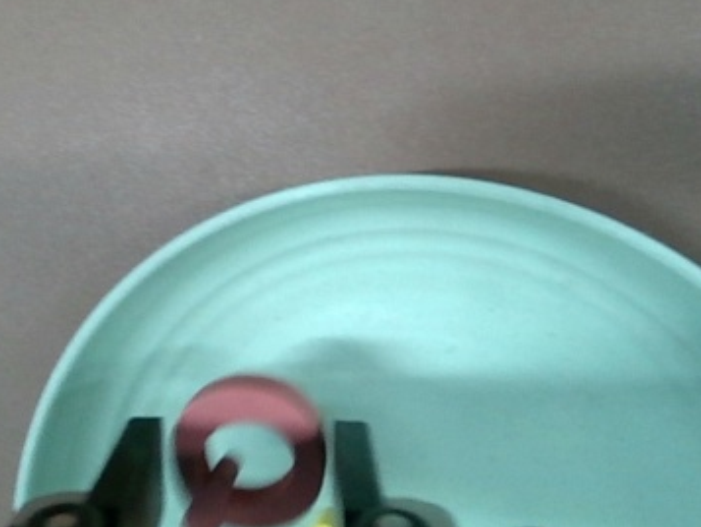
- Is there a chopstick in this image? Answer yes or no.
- no
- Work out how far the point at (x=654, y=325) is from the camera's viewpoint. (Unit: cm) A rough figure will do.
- ~17cm
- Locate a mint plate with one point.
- (x=542, y=347)
